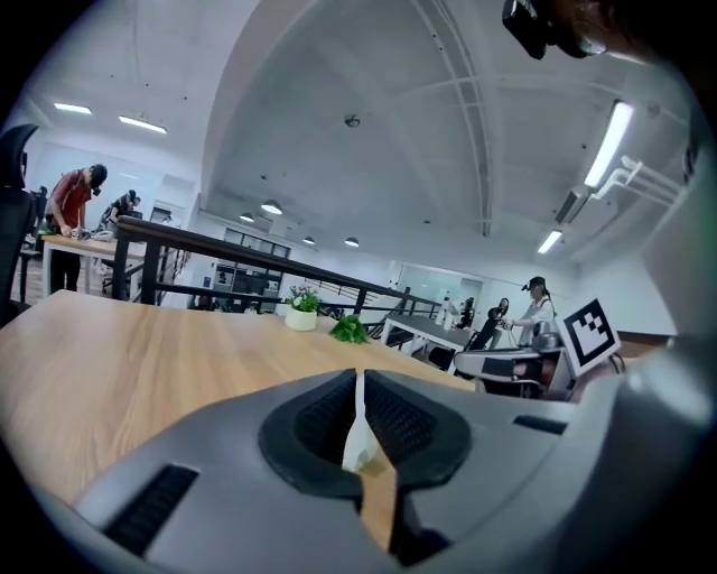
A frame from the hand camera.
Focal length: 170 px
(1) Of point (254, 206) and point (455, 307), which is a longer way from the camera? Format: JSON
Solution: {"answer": "point (254, 206)"}
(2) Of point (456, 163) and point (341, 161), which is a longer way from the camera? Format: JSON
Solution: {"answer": "point (341, 161)"}
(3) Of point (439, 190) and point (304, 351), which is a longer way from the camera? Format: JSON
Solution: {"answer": "point (439, 190)"}
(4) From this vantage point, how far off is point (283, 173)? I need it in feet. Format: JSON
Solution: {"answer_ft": 12.2}
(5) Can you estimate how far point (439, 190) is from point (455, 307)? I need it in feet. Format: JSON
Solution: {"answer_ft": 9.7}
